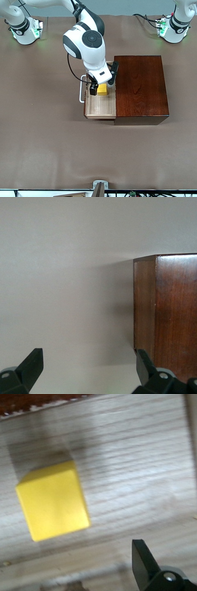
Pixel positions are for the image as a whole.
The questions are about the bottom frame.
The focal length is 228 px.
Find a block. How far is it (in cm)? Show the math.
Location: (53, 501)
Opposite edges: (22, 509), (82, 493)
Size in pixels = √((82 − 22)² + (509 − 493)²) = 62 px
Actual size ≈ 4.8 cm
Depth = focal length × actual size / size in pixels = 228 × 4.8 / 62 = 17.7 cm
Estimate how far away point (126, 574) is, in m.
0.198
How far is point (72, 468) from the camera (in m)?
0.176
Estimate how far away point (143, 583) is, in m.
0.121
